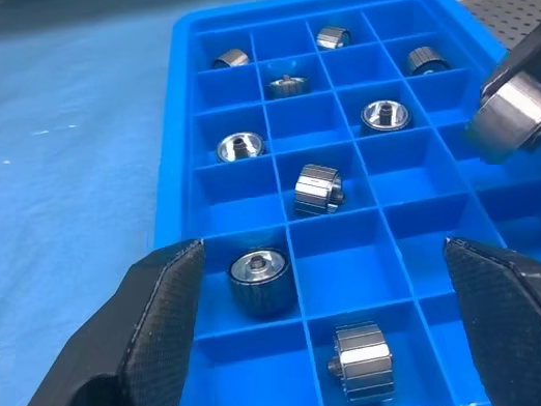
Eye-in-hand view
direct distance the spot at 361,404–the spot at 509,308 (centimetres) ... 12
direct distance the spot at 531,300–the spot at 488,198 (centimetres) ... 17
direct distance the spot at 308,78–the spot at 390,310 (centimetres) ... 21
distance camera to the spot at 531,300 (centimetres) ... 7
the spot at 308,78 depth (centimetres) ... 32
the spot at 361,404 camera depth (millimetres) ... 177
